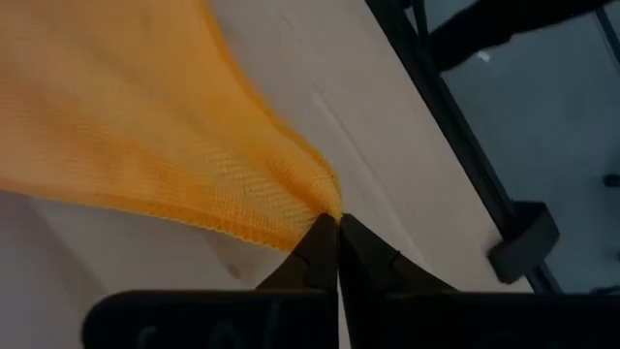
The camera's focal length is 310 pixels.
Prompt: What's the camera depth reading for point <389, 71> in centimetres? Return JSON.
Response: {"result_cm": 18.4}

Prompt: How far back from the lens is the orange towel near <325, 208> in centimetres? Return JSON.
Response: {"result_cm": 11.0}

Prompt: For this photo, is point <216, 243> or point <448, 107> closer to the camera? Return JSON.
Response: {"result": "point <216, 243>"}

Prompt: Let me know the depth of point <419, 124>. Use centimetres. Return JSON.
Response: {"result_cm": 18.9}

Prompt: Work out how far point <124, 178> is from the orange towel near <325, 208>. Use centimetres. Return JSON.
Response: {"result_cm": 7.7}

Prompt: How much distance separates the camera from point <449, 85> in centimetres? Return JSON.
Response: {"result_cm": 19.7}

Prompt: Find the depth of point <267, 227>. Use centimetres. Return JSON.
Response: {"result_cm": 11.1}

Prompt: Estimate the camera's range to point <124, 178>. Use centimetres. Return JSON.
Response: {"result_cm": 11.8}

